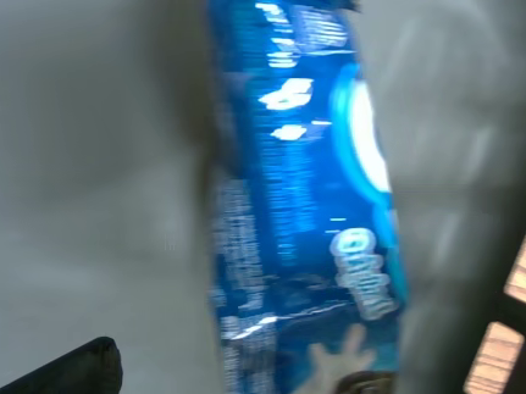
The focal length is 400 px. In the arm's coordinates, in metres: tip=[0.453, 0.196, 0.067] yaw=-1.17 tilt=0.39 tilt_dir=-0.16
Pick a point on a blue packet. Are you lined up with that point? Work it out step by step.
Blue packet: at (298, 99)
Spot straight below the gripper: (291, 298)
Gap right in the picture ≈ -0.003 m
Gap up in the picture ≈ 0.061 m
Picture right, in the arm's axes = (cos(yaw), sin(yaw)) = (cos(-1.17), sin(-1.17)) = (0.390, -0.921)
Picture up, in the arm's axes = (-sin(yaw), cos(yaw)) = (0.921, 0.390)
Move = gap right × picture right + gap up × picture up = -0.003 × (0.390, -0.921) + 0.061 × (0.921, 0.390) = (0.055, 0.027) m
Target = tip + move = (0.453, 0.196) + (0.055, 0.027) = (0.508, 0.223) m
Length of the move = √(0.055² + 0.027²) = 0.061 m
Lined up (within 0.02 m)? 0.061 ≥ 0.02, so no
